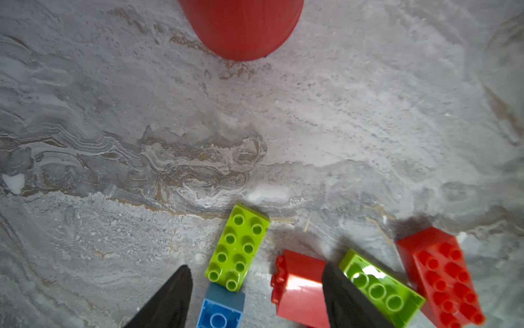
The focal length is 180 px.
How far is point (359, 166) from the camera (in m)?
0.147
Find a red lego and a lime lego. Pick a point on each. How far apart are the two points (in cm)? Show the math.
Red lego: at (300, 286), depth ~ 12.9 cm
Lime lego: at (238, 246), depth ~ 14.9 cm
Offset in the image plane ~ 4.9 cm
Depth offset = 14.9 - 12.9 = 2.0 cm
Total distance = sqrt(offset in the image plane**2 + depth offset**2) = sqrt(4.9**2 + 2.0**2) = 5.3 cm
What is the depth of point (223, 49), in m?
0.131
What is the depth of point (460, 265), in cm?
13.2
